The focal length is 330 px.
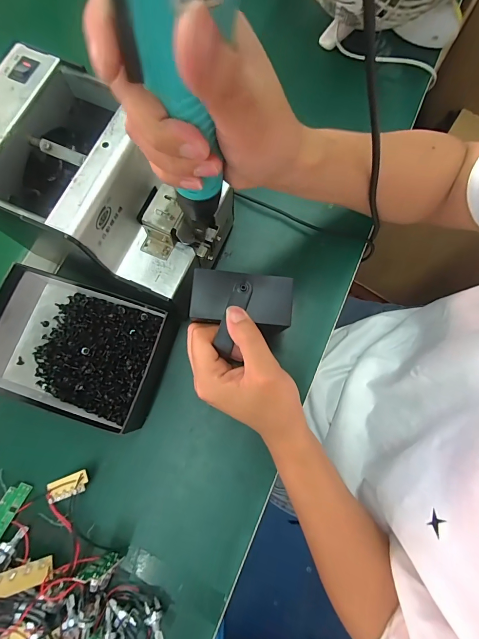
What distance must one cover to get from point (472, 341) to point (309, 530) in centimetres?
22.1

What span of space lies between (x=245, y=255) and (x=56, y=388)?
23.7 centimetres

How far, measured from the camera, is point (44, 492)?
12.34 inches

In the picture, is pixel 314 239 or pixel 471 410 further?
pixel 314 239

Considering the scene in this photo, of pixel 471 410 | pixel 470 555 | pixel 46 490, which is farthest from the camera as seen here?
pixel 46 490

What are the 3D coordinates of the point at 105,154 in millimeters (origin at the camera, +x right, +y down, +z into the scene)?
(-92, -113, 223)

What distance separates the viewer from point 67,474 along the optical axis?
31.1 centimetres

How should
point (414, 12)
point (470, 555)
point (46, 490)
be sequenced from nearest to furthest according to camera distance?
1. point (470, 555)
2. point (46, 490)
3. point (414, 12)

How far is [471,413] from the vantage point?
0.283 meters

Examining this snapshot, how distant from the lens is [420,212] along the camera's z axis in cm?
32.4

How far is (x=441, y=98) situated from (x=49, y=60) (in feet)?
2.542

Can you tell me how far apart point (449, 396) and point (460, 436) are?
43 millimetres

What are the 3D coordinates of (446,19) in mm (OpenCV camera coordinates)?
(248, -360, 389)

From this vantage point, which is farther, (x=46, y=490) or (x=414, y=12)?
(x=414, y=12)

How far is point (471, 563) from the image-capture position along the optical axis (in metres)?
0.210

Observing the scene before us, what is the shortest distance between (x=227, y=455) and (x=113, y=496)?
4.37 inches

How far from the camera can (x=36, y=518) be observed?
0.304 meters

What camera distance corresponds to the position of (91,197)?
21.9cm

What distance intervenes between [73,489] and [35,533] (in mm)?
55

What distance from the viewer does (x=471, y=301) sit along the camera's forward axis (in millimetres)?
337

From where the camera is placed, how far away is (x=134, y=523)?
1.010 feet

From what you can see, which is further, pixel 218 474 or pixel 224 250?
pixel 224 250

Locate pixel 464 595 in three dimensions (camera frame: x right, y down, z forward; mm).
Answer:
(137, 167, 206)
